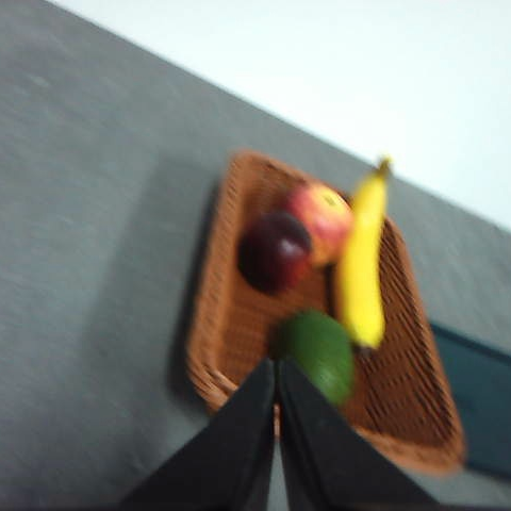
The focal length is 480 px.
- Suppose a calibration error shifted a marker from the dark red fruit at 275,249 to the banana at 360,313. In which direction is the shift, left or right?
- right
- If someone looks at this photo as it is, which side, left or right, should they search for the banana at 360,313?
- right
